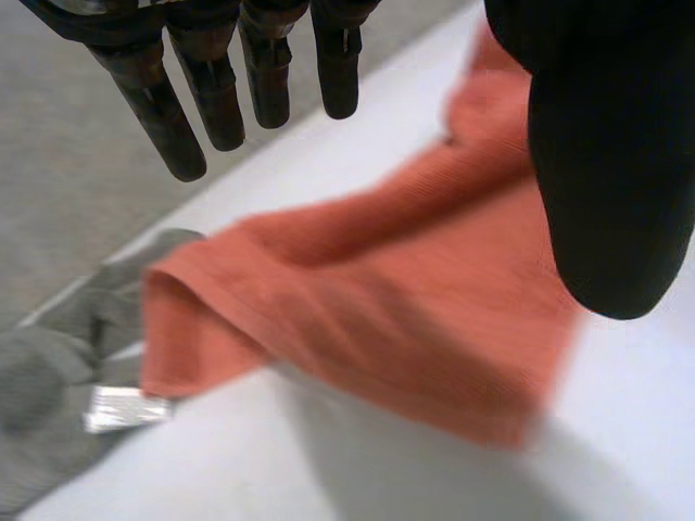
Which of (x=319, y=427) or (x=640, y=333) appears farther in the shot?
(x=319, y=427)

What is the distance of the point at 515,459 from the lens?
165 mm

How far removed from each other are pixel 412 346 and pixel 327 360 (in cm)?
5.1

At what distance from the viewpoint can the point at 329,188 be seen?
0.445 metres

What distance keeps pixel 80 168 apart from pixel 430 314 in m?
0.610

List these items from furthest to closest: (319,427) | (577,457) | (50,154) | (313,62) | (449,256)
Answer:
(313,62), (50,154), (449,256), (319,427), (577,457)

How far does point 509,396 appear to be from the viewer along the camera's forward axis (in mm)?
183

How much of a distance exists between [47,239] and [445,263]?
2.092ft

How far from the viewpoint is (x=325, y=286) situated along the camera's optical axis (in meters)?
0.289

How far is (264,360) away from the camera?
0.283 meters

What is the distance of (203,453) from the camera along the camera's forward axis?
24.6cm

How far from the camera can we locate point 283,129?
73.5 cm

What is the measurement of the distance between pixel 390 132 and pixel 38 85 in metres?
0.484

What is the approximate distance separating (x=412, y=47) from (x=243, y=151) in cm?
35.9

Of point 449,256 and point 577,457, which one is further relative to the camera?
point 449,256

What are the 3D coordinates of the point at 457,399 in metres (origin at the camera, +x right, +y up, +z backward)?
(0.050, -0.062, -0.195)

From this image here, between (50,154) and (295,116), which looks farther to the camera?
(295,116)

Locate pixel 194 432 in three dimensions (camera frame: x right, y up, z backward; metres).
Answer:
(-0.095, -0.104, -0.262)

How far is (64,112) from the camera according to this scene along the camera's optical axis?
59.4 cm

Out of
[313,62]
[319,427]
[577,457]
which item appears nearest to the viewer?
[577,457]

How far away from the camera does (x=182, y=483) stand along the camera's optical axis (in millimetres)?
237

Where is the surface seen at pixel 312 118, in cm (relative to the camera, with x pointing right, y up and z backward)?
(-6.2, 24.7, -72.3)

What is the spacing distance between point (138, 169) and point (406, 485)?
2.108ft
